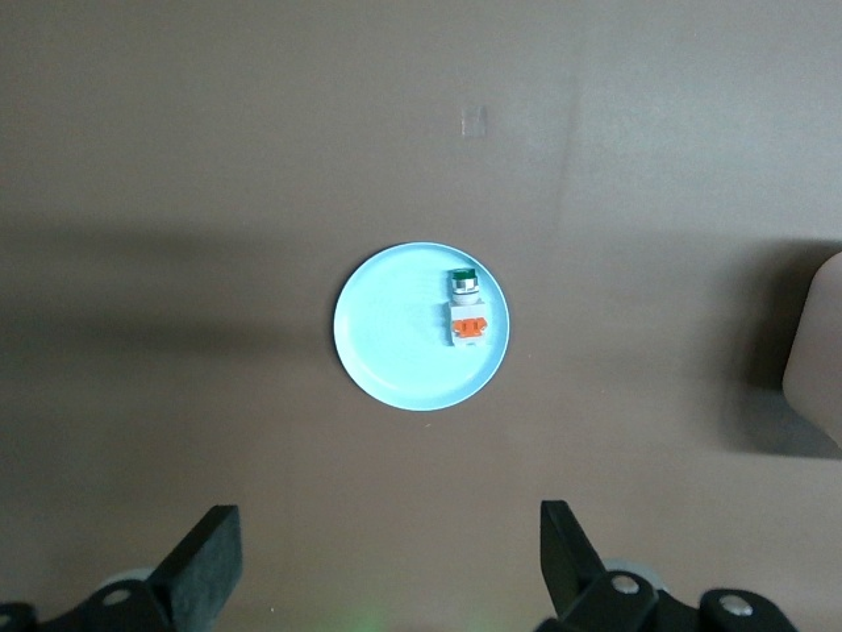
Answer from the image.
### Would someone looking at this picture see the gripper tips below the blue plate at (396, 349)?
yes

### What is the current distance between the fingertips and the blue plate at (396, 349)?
39.2 cm

